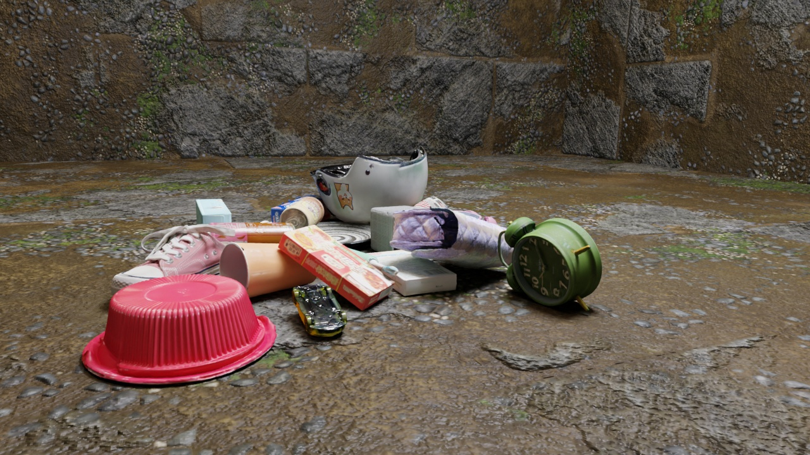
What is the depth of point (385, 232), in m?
0.981
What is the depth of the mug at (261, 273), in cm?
81.1
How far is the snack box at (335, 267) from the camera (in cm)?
79.5
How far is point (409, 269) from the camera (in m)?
0.873
